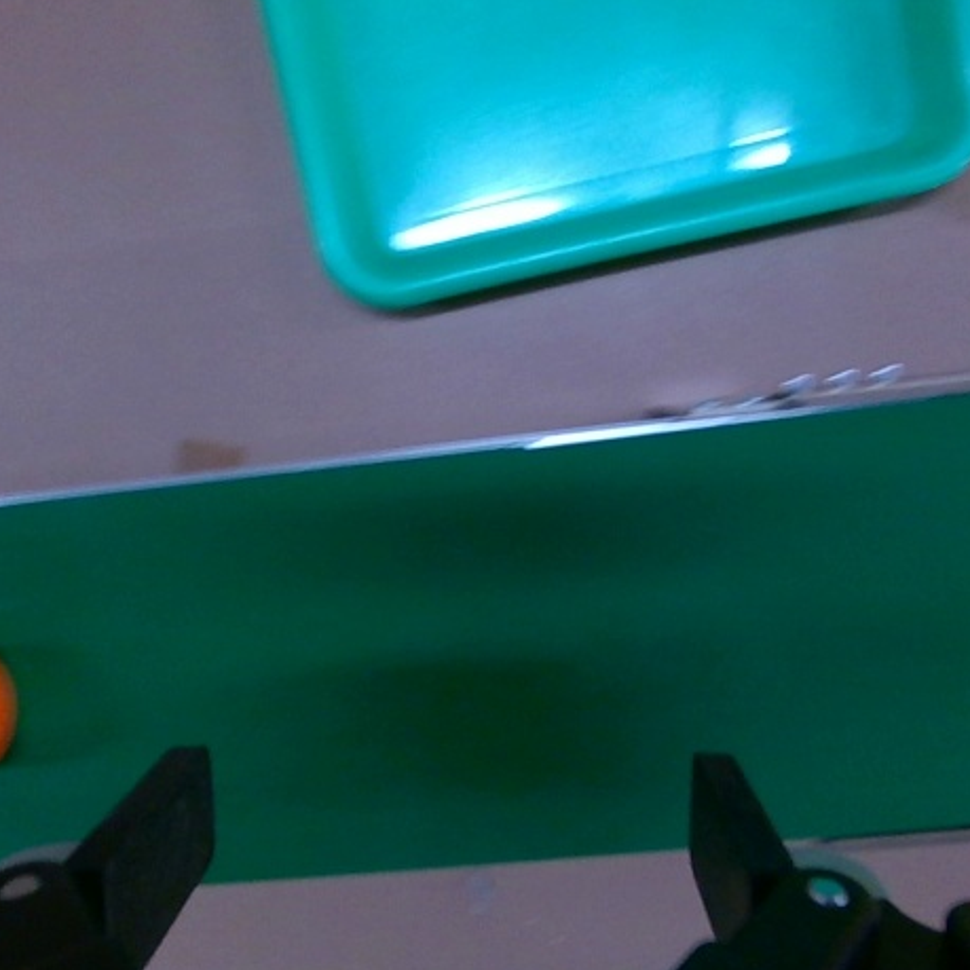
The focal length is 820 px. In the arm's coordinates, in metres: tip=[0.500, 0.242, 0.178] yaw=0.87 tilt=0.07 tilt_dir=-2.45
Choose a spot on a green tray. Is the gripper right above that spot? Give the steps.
Green tray: pixel (461, 654)
Spot straight below the gripper: (502, 617)
Offset right in the image ≈ -0.014 m
Offset up in the image ≈ -0.013 m
Image right, in the arm's axes = (cos(yaw), sin(yaw)) = (cos(0.87), sin(0.87)) = (0.645, 0.764)
Image up, in the arm's axes = (-sin(yaw), cos(yaw)) = (-0.764, 0.645)
Move = offset right × image right + offset up × image up = -0.014 × (0.645, 0.764) + (-0.013) × (-0.764, 0.645) = (0.001, -0.019) m
New position = tip + move = (0.500, 0.242) + (0.001, -0.019) = (0.501, 0.223) m
Length of the move = √(0.001² + (-0.019)²) = 0.019 m
Lined up (within 0.02 m)? 0.019 < 0.02, so yes
